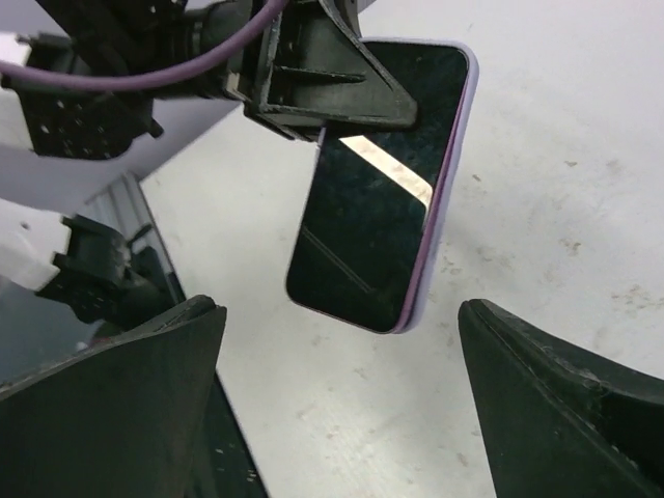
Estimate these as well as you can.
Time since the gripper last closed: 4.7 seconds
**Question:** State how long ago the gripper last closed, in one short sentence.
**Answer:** The gripper last closed 4.7 seconds ago.

**Question:** the depth at the phone screen seen at 374,213 (cm)? No need to be exact. Say it as you would aloud.
**Answer:** twenty-three centimetres

**Question:** How far is the point at 199,192 from the pale lilac case seen at 441,202 (cm)? No need to be exact. Say it as you would aloud.
**Answer:** fifty-one centimetres

**Question:** In terms of distance from the camera, by what margin does the point at 199,192 exceed the point at 409,369 (cm)? No need to be exact. Say it as you would aloud.
**Answer:** twenty-five centimetres

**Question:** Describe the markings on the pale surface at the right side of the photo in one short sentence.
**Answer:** The pale surface has scattered brownish-grey scuffs and specks.

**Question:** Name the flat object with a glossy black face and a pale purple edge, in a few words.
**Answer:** A smartphone

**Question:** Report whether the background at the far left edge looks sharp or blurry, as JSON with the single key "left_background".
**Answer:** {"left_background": "blurry"}

